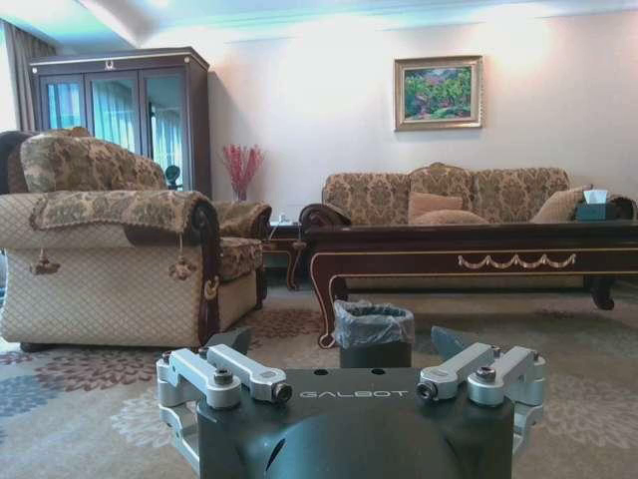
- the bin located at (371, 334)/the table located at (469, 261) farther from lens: table
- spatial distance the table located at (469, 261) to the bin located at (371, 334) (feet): 2.4
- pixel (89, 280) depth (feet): 5.3
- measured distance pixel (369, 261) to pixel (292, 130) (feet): 8.3
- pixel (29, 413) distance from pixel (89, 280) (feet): 1.9
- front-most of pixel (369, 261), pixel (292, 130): pixel (369, 261)
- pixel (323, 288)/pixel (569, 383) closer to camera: pixel (569, 383)
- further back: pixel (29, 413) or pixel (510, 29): pixel (510, 29)
